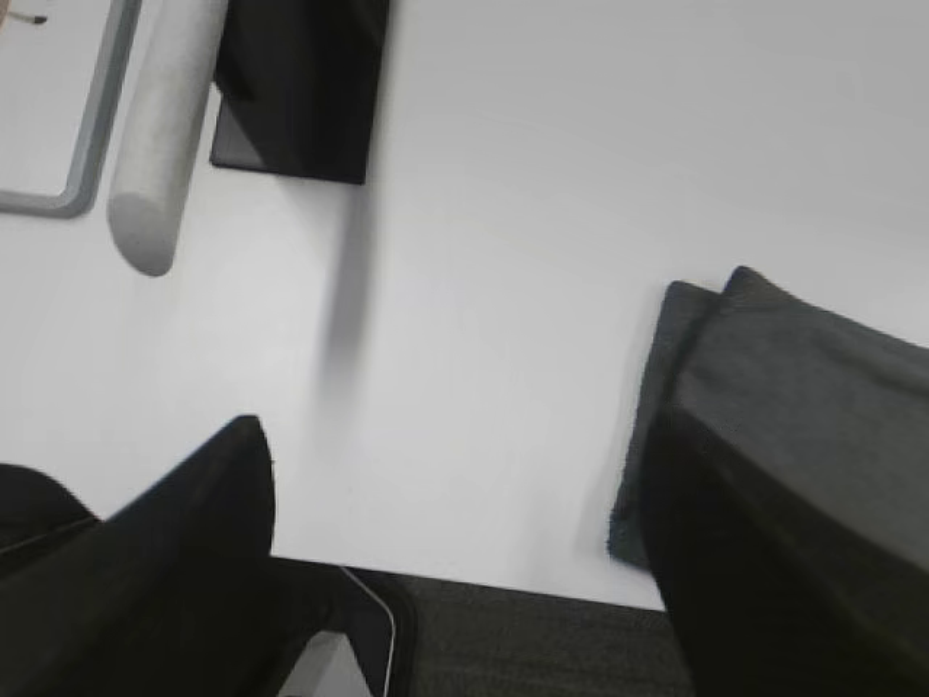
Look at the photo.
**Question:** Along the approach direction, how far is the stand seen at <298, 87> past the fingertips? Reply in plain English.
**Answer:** Looking down the gripper's axis, the fingertips are behind the stand seen at <298, 87> by 252 millimeters.

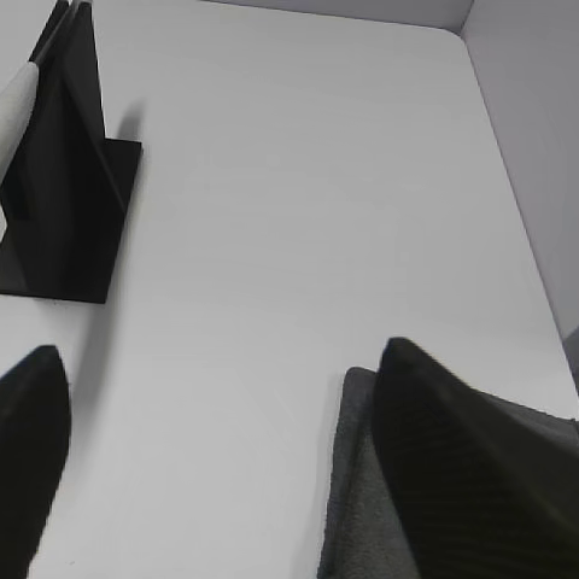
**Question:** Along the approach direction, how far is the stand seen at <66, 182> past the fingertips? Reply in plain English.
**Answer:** Looking down the gripper's axis, the fingertips are behind the stand seen at <66, 182> by 265 millimeters.

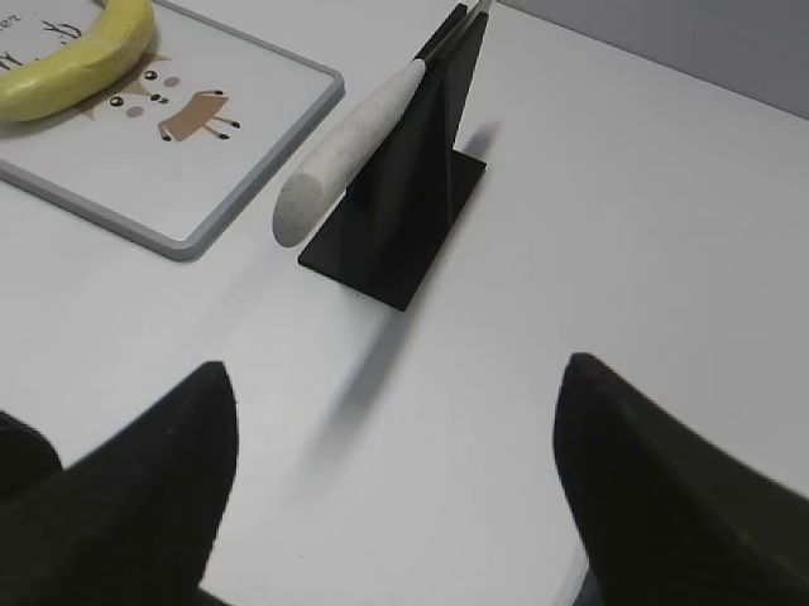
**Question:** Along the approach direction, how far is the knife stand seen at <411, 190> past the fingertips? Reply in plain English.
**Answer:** Looking down the gripper's axis, the fingertips are behind the knife stand seen at <411, 190> by 284 millimeters.

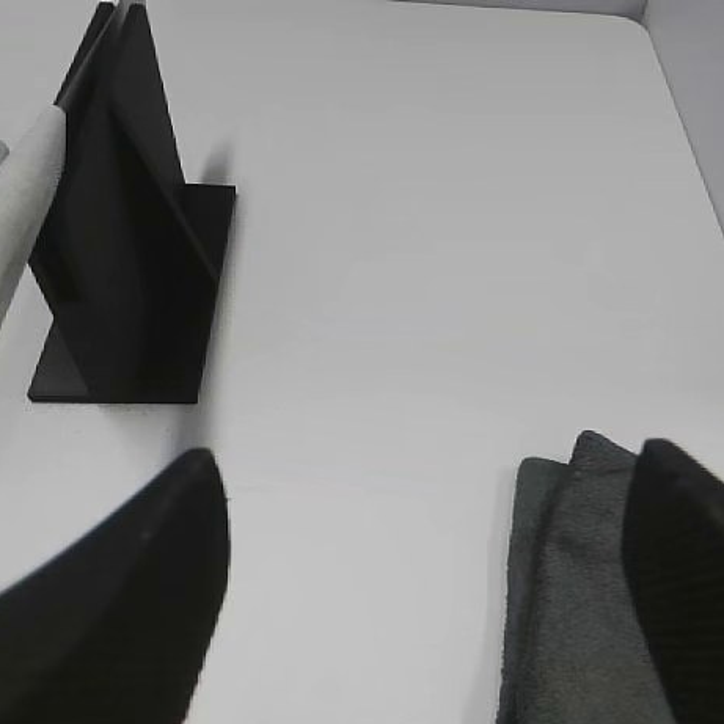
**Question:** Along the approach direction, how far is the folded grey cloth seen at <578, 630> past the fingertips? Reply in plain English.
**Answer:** Looking down the gripper's axis, the fingertips are behind the folded grey cloth seen at <578, 630> by 137 millimeters.

